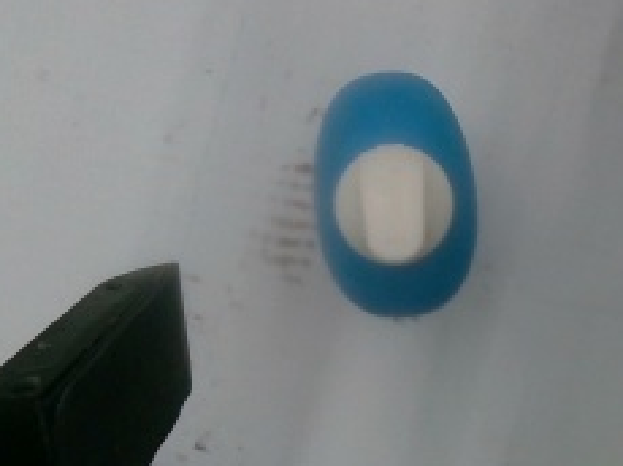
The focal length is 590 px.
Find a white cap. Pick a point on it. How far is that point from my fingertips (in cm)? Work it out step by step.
Where the fingertips would meet: pixel (419, 291), depth ≈ 11.4 cm
White cap: pixel (394, 191), depth ≈ 15.5 cm
Forward = object depth - fingertip depth = 15.5 - 11.4 = 4.1 cm
Right of the fingertips ≈ -0.3 cm
Down from the fingertips ≈ -2.4 cm
Distance = √(forward² + right² + down²) = √(4.1² + (-0.3)² + (-2.4)²) = 4.8 cm
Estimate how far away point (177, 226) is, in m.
0.357
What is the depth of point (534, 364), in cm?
34.6
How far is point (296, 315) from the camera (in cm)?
35.3
